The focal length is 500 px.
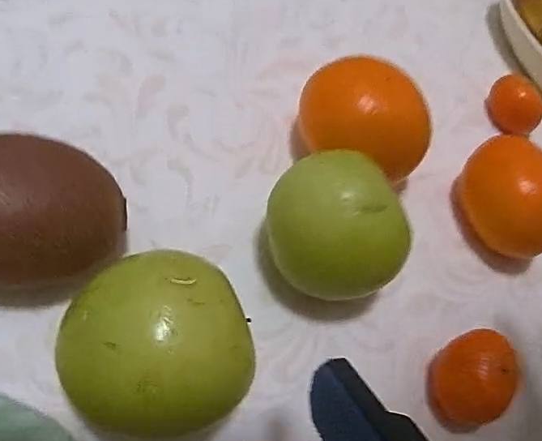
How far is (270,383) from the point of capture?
0.17 meters

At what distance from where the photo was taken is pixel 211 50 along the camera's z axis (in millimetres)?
243

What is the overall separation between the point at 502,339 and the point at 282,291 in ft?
0.29

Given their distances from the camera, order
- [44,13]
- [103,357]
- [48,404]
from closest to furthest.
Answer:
[103,357] < [48,404] < [44,13]

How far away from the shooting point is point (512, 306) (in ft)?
0.72

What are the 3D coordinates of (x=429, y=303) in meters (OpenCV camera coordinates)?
(0.069, 0.034, 0.204)

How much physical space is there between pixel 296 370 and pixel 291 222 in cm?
5.3

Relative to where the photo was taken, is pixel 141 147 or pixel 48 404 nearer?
pixel 48 404

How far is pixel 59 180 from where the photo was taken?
0.462 feet

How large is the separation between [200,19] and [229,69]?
4.1 centimetres

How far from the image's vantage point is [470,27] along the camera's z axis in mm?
347

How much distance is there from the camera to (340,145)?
0.623ft

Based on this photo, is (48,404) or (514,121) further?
(514,121)

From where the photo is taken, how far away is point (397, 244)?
0.16m

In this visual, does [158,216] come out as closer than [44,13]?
Yes

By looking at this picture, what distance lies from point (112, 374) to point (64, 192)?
0.06 meters

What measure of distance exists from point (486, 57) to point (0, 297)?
0.34 meters

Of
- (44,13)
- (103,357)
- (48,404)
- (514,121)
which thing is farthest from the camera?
(514,121)

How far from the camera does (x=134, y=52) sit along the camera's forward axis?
0.23 metres

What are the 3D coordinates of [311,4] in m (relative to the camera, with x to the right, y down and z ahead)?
(0.032, -0.132, 0.293)

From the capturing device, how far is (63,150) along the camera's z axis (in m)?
0.15

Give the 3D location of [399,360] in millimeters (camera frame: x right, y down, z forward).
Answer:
(53, 53, 186)

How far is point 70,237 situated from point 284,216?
6.7 centimetres
